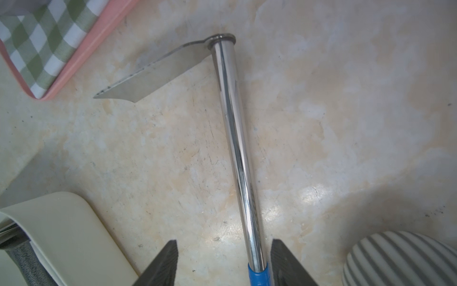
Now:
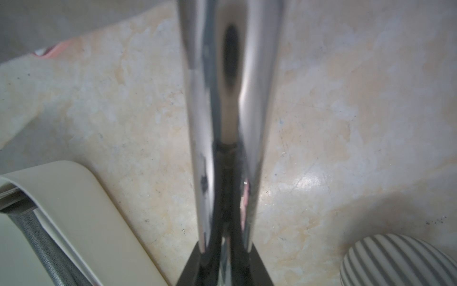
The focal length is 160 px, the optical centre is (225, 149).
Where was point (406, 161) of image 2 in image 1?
[385, 151]
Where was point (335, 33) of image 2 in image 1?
[289, 43]
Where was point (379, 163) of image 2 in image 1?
[358, 157]
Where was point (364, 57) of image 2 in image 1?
[319, 58]
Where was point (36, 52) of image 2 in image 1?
[36, 96]
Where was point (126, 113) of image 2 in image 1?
[114, 139]
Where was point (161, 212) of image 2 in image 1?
[153, 235]
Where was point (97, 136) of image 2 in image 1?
[90, 165]
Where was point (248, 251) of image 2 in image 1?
on the gripper
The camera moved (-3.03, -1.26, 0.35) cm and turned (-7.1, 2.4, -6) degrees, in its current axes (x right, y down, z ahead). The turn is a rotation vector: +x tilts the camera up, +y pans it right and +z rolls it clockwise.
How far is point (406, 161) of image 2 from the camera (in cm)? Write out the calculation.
Same point in image 1: (385, 151)
Lens distortion: small
With the camera's turn undone = (385, 151) rotated by (7.1, -2.4, 6) degrees = (372, 147)
Parallax in x = 372 - 406 = -34 px
Pixels from centre = 372 - 225 = 147 px
Depth = (focal length * move right - pixels from centre * move ahead) / parallax = (160 * (-3.03) - 147 * 0.35) / (-34) = (-484.8 - 51.45) / (-34) = -536.25 / (-34) = 15.8 cm
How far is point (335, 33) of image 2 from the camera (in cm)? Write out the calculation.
Same point in image 1: (289, 43)
Lens distortion: small, but non-square pixels can throw off triangulation
Depth by eye: about 13.9 cm
